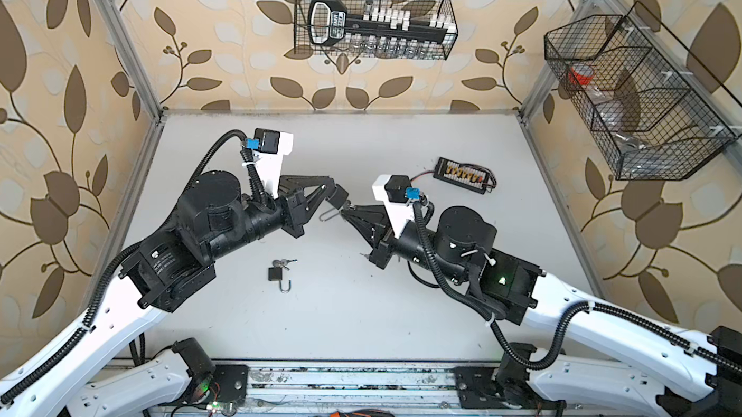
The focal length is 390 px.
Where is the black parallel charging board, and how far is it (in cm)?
(470, 177), 105.5 cm
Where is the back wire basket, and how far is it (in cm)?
(363, 11), 83.2 cm
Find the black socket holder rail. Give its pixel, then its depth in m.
(329, 24), 0.860 m
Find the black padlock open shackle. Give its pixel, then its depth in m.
(274, 273), 0.896 m
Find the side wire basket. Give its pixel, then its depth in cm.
(657, 113), 74.2 cm
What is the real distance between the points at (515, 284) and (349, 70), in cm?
78.0
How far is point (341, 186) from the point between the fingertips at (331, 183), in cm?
1.9
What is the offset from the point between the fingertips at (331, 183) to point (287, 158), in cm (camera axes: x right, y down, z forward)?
-6.4, -4.0, -6.2
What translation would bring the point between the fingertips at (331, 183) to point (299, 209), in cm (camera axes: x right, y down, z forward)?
-4.6, 2.7, -8.5
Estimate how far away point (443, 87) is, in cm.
119.7
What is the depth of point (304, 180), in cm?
56.0
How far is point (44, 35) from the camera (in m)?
0.784
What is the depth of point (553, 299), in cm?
48.9
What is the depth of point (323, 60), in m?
1.126
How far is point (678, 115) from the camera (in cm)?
70.3
